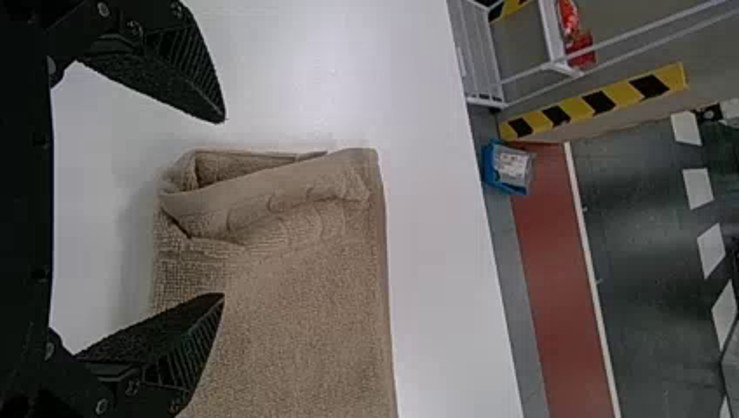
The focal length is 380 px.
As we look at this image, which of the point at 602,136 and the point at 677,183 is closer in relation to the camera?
the point at 602,136

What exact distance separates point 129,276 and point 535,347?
230.5 centimetres

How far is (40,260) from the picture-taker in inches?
3.94

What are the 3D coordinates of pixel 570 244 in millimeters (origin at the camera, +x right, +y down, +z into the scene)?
(1378, 256, 2573)

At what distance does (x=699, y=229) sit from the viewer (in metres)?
5.290

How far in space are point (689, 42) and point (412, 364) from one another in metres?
1.780

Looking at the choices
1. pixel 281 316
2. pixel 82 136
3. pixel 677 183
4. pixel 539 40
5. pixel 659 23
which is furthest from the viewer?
pixel 677 183

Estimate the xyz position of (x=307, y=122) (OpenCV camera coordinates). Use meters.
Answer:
(-0.047, -0.065, 0.289)

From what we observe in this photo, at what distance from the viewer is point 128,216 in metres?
0.209

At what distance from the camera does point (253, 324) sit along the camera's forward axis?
0.791 ft

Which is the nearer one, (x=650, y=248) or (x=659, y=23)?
(x=659, y=23)

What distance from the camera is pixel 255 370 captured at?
239mm

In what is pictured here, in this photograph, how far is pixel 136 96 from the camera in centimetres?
22.0

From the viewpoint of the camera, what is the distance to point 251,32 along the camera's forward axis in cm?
26.9

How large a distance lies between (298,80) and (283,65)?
0.016 meters

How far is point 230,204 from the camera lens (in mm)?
234

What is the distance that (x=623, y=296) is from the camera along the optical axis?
302.3 centimetres

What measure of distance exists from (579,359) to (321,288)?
8.933ft

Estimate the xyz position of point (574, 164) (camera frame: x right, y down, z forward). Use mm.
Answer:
(1513, -317, 2776)

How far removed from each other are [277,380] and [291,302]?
0.167 feet

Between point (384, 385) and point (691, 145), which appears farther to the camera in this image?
point (691, 145)

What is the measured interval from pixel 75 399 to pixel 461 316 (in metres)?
0.319

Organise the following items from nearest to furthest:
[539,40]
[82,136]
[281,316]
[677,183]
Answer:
[82,136] < [281,316] < [539,40] < [677,183]
